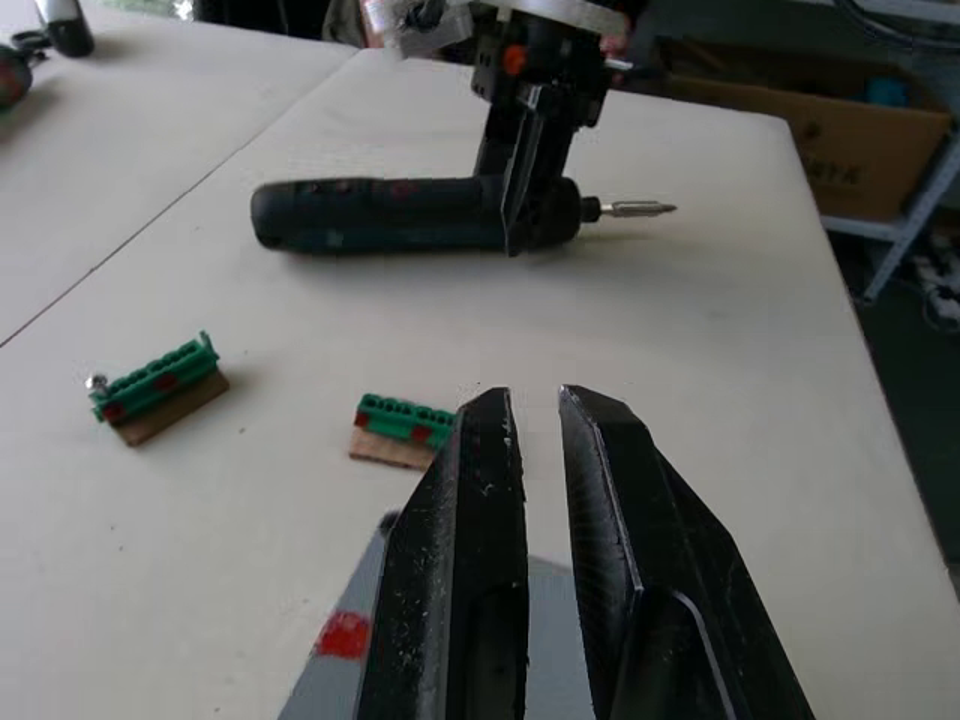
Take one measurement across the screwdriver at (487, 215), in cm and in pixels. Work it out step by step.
Physical span ≈ 23.1 cm
Opposite edges: (251, 215), (657, 215)
Span in the image = 657 - 251 = 406 px
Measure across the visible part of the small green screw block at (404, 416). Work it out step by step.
Physical span ≈ 1.4 cm
Opposite edges: (399, 438), (409, 402)
Span in the image = sqrt((409 - 399)^2 + (438 - 402)^2) = 37 px
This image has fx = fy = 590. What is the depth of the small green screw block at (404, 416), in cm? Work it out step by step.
Depth = focal length * physical span / span in the image = 590 * 1.4 / 37 = 22.3 cm
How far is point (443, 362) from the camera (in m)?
0.27
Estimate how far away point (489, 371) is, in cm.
26.5
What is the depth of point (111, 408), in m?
0.22
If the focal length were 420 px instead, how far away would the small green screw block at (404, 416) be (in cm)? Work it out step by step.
Depth = focal length * physical span / span in the image = 420 * 1.4 / 37 = 15.9 cm
